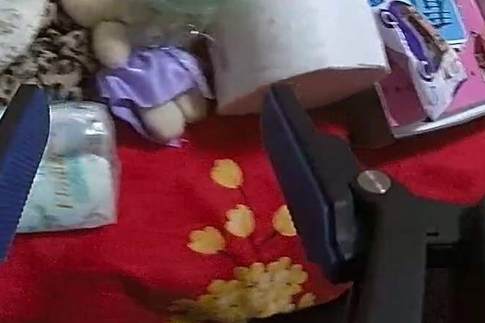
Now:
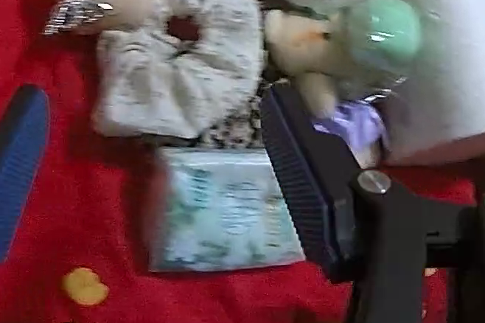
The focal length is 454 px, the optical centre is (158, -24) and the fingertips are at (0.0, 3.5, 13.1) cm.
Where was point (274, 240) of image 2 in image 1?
[65, 200]
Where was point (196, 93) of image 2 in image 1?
out of view
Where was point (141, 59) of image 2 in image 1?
out of view
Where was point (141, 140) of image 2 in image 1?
out of view
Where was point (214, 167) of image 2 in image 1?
out of view
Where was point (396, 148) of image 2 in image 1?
[219, 96]
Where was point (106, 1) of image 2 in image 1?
out of view
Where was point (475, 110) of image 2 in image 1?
[296, 47]
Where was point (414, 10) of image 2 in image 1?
out of view
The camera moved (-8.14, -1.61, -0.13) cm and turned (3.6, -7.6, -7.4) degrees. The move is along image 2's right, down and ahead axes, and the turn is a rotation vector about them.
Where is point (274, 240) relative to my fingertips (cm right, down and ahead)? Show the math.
In image 1: (65, 200)
Lens distortion: too large to triangulate
Depth: about 17.5 cm
Right of the camera: about 5.2 cm
Down from the camera: about 11.9 cm
From the fingertips = (right, down, depth) - fingertips = (5.2, 11.9, 17.5) - (0.0, 3.5, 13.1) = (5.2, 8.4, 4.4) cm
Between the fingers? no
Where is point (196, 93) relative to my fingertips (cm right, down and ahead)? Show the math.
In image 1: out of view, so can't triangulate
Depth: about 18.7 cm
Right of the camera = (x - centre x) * depth / focal length = (196 - 158) * 18.7 / 454 = 1.6 cm
Down from the camera = (y - centre y) * depth / focal length = (93 - (-24)) * 18.7 / 454 = 4.8 cm
From the fingertips = (right, down, depth) - fingertips = (1.6, 4.8, 18.7) - (0.0, 3.5, 13.1) = (1.6, 1.3, 5.6) cm
Between the fingers? no
